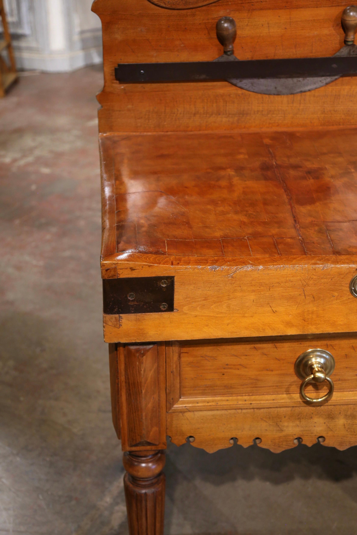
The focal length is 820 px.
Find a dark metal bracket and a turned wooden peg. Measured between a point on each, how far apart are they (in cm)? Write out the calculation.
Dark metal bracket: at (138, 295), depth: about 126.7 cm
Turned wooden peg: at (226, 33), depth: about 149.0 cm
Gap in the image plane: about 49.1 cm
Depth gap = 149.0 - 126.7 = 22.3 cm
Straight-line distance = sqrt(gap in the image plane^2 + depth gap^2) = sqrt(49.1^2 + 22.3^2) = 53.9 cm
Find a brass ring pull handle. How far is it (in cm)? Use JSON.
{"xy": [315, 372], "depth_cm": 136.5}
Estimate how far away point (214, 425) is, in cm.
144.0
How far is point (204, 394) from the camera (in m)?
1.42
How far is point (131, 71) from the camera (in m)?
1.53
